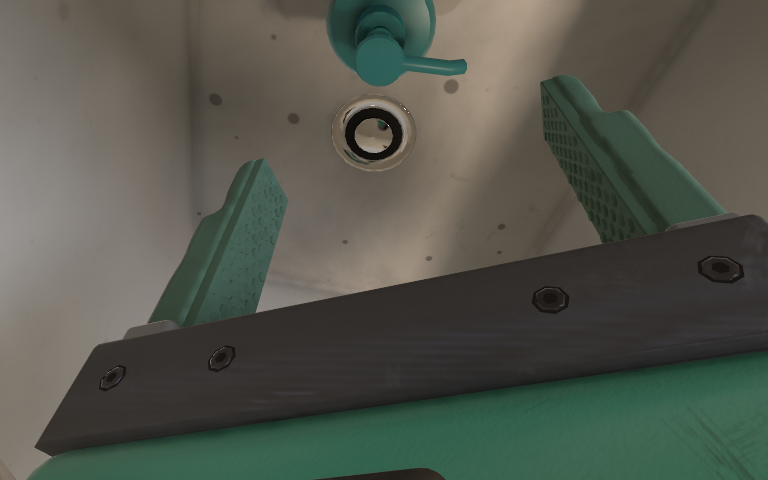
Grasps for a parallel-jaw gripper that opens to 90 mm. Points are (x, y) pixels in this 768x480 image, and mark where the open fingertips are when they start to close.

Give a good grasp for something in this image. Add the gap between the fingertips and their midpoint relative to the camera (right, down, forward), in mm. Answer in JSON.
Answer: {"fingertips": [[402, 0], [408, 74]], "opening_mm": 39, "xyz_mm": [12, -111, 240]}

